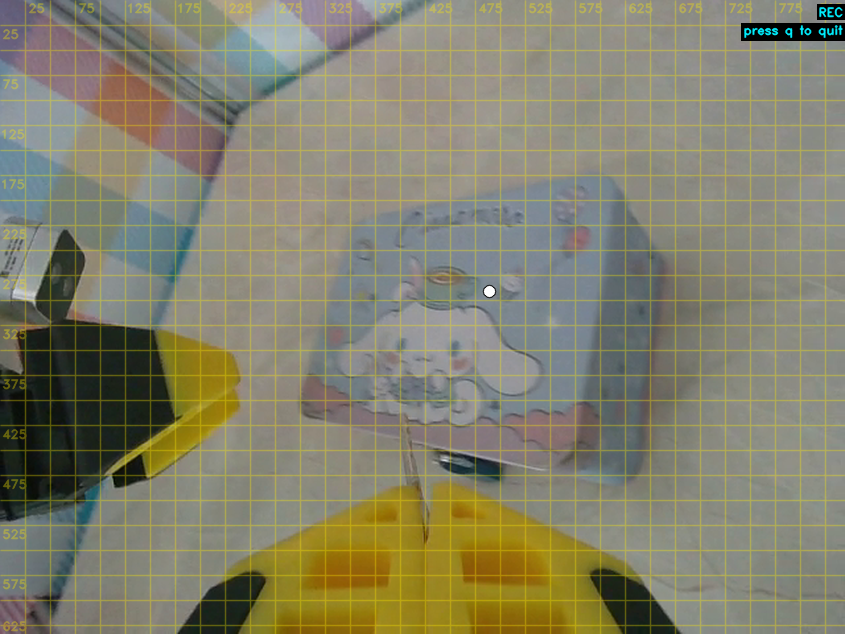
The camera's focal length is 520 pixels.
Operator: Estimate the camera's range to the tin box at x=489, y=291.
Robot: Roughly 24 cm
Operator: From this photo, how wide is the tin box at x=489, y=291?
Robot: Roughly 13 cm
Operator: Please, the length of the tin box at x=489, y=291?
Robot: Roughly 18 cm
